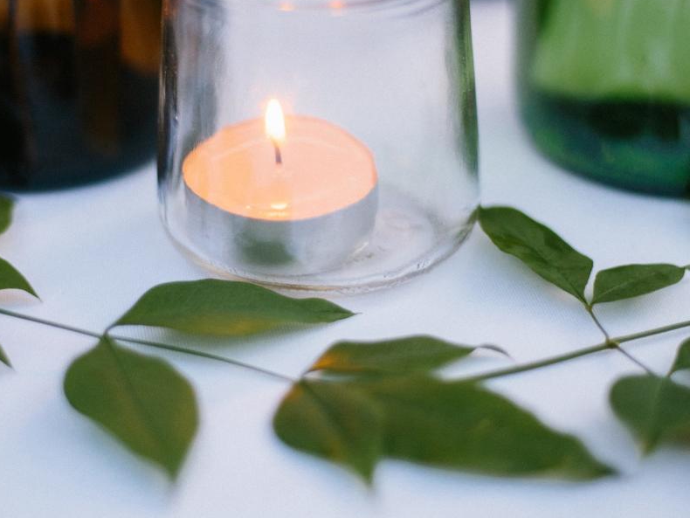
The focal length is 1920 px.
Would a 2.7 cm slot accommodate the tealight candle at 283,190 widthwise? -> No.
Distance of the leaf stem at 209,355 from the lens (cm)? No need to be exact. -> 36 cm.
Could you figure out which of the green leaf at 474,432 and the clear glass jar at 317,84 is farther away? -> The clear glass jar.
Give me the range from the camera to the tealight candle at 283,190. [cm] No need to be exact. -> 39 cm.
